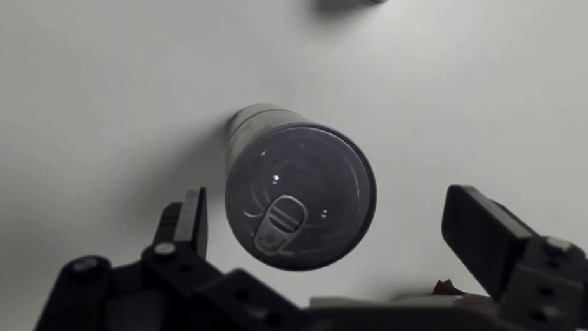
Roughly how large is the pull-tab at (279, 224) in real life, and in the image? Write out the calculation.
Real size ~ 3.1 cm
Edge pixels: (260, 250), (298, 200)
Size in pixels = sqrt((298 - 260)**2 + (250 - 200)**2) = 63 px
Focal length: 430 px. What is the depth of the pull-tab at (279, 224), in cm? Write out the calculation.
Distance = focal length * real size / size in pixels = 430 * 3.1 / 63 = 21.2 cm
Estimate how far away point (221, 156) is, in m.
0.418
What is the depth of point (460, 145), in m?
0.427
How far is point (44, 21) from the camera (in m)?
0.392
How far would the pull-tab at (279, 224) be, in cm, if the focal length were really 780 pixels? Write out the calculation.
Distance = focal length * real size / size in pixels = 780 * 3.1 / 63 = 38.4 cm
